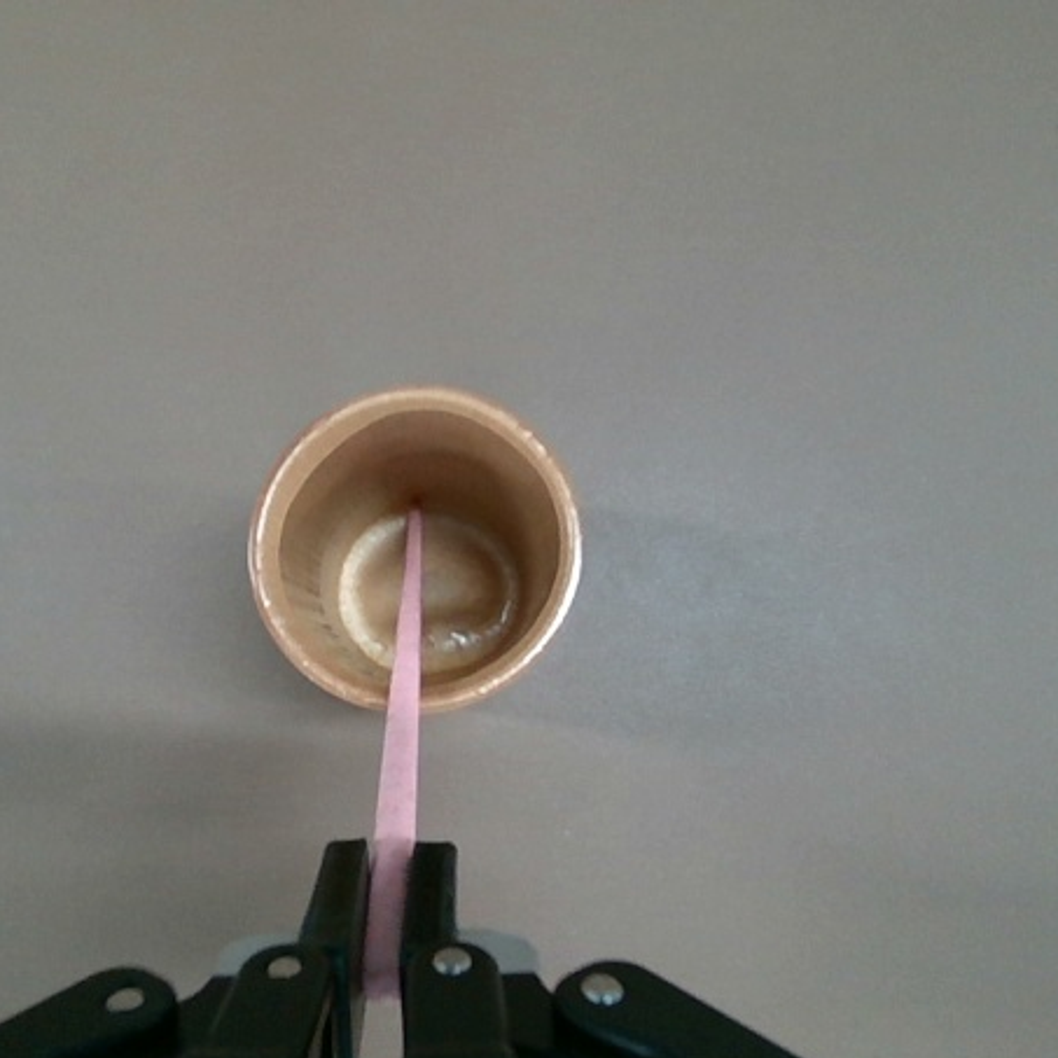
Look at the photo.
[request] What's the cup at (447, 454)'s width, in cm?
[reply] About 8.0 centimetres
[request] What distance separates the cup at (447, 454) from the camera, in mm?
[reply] About 260 millimetres
